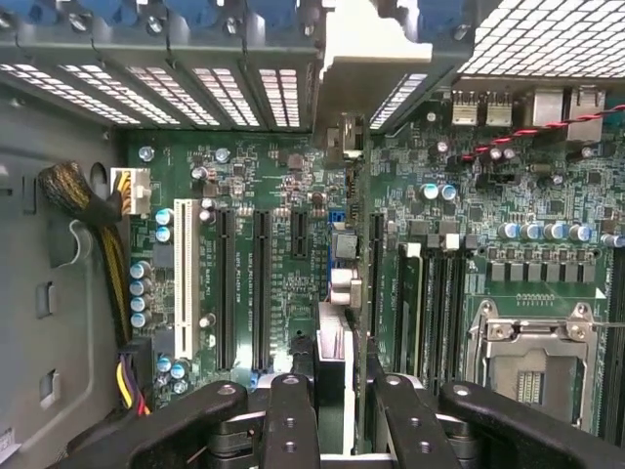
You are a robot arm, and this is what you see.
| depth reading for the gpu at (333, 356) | 125mm |
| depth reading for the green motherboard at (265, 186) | 211mm |
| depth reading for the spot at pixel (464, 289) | 212mm |
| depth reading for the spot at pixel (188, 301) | 203mm |
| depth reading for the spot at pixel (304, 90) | 136mm |
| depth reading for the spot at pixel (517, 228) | 208mm |
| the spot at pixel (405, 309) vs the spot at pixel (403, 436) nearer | the spot at pixel (403, 436) |
